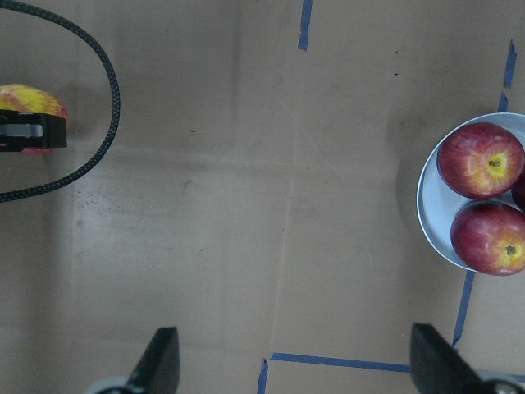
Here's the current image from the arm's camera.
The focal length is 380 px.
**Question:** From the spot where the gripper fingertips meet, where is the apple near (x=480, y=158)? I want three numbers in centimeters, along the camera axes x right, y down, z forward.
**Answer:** (19.9, -9.6, 21.4)

